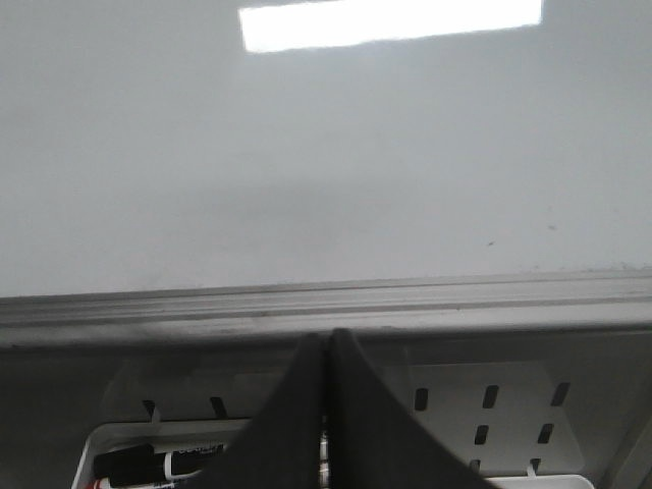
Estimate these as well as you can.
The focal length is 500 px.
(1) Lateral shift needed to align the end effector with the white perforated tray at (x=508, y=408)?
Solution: 9.3 cm right
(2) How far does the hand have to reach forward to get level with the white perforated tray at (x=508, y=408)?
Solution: 11.1 cm
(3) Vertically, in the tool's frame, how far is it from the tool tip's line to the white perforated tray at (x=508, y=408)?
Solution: 10.4 cm down
